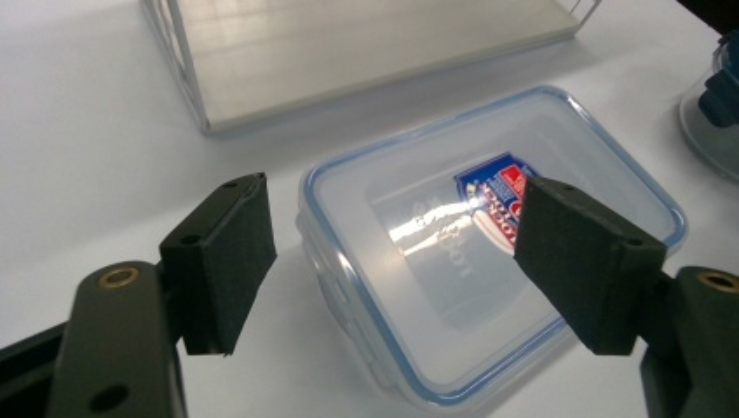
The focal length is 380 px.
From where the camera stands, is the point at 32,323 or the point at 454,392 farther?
the point at 32,323

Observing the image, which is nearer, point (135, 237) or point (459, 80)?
point (135, 237)

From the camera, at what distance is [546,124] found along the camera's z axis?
22.6 cm

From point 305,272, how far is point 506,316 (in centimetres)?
11.5

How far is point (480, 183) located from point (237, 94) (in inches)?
6.96

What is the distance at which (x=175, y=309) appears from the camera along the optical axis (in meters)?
0.074

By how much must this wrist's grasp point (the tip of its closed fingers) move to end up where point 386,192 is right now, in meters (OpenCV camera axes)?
(0.003, -0.003, 0.073)

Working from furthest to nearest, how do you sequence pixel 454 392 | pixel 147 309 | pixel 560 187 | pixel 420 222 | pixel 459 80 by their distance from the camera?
pixel 459 80 > pixel 420 222 > pixel 454 392 > pixel 560 187 > pixel 147 309

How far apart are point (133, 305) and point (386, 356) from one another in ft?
0.344

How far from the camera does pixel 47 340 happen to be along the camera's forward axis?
0.209 ft

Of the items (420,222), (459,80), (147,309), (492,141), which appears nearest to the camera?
(147,309)

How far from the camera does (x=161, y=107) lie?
10.31 inches

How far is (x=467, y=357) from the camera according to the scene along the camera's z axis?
0.151m

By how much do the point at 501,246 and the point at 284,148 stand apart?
0.528ft

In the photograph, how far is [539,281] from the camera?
0.336 ft

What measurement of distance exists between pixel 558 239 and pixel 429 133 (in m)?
0.121

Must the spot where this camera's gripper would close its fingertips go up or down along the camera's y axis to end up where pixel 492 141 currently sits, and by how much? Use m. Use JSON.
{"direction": "up", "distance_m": 0.033}

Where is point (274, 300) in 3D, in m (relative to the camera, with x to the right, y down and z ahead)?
(-0.054, 0.051, 0.213)

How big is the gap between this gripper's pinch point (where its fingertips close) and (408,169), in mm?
84

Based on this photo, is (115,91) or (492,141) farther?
(115,91)

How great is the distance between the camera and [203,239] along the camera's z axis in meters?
0.073

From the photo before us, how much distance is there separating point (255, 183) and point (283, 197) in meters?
0.147

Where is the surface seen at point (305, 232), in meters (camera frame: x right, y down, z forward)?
(-0.029, 0.011, 0.174)

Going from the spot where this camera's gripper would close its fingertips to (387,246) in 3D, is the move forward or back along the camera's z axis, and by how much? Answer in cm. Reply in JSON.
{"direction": "forward", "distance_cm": 6.0}

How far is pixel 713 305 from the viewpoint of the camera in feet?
0.204

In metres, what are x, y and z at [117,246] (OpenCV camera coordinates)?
(-0.141, 0.021, 0.210)

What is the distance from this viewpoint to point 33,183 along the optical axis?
21.8 cm
